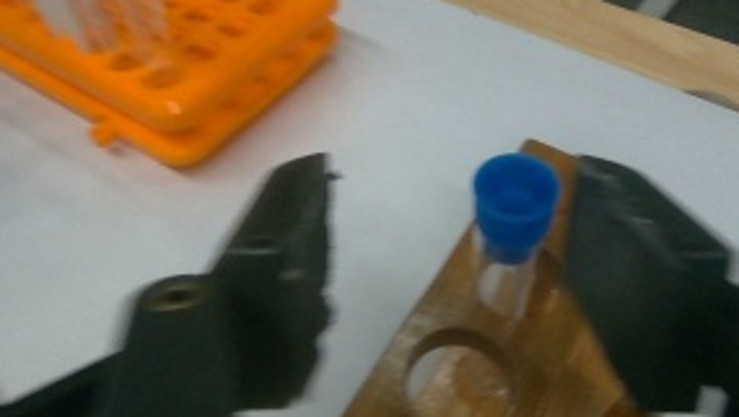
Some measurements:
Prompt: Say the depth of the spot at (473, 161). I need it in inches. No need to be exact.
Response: 11 in

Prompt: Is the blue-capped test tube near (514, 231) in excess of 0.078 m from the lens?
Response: Yes

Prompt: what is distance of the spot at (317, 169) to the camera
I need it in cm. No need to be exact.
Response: 10 cm

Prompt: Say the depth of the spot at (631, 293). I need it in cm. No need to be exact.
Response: 8 cm

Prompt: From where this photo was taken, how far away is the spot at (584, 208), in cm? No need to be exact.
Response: 9 cm

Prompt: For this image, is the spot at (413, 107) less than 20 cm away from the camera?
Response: No

